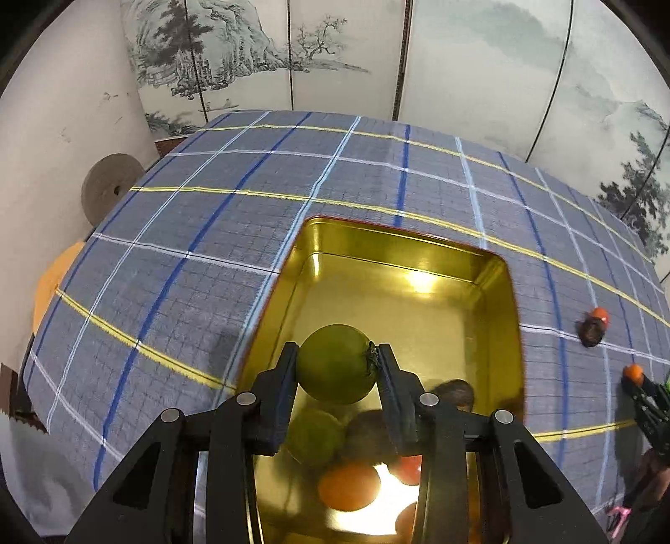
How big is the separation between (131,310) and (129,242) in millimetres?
113

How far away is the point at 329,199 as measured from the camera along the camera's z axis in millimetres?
290

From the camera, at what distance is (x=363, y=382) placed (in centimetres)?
10.3

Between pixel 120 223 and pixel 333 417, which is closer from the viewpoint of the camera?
pixel 333 417

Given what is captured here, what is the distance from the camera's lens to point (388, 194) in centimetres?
29.9

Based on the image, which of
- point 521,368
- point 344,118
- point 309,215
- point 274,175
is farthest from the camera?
point 344,118

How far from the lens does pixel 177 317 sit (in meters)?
0.20

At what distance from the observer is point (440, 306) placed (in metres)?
0.21

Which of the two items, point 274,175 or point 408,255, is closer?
point 408,255

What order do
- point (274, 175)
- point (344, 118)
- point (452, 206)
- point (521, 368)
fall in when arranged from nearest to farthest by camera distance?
point (521, 368) → point (452, 206) → point (274, 175) → point (344, 118)

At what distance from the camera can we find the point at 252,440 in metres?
0.06

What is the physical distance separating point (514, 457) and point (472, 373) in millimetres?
150

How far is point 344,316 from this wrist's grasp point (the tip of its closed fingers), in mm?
77

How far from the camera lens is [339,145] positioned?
0.37 metres

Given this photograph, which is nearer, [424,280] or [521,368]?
[521,368]

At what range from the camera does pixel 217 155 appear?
0.36 metres

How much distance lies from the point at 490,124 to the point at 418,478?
0.92m

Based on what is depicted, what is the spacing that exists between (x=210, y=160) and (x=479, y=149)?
0.51 metres

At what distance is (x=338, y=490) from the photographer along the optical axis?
0.11 m

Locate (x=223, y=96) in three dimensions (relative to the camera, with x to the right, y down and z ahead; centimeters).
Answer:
(-53.0, -88.4, 89.3)

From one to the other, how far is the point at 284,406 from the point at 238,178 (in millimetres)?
324

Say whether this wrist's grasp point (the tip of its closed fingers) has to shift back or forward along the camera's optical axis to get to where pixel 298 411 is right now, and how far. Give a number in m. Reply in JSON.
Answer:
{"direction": "forward", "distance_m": 0.034}

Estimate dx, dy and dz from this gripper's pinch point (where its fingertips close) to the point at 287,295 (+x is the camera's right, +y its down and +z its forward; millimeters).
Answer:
(-37, -25, 67)

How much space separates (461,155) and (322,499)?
50.8 cm

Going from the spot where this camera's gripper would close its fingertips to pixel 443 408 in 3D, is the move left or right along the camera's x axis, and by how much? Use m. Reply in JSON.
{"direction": "right", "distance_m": 0.034}

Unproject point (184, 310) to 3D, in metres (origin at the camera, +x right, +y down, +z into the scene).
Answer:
(-0.138, 0.025, 0.206)

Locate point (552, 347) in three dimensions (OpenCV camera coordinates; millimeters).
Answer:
(221, 66, 187)
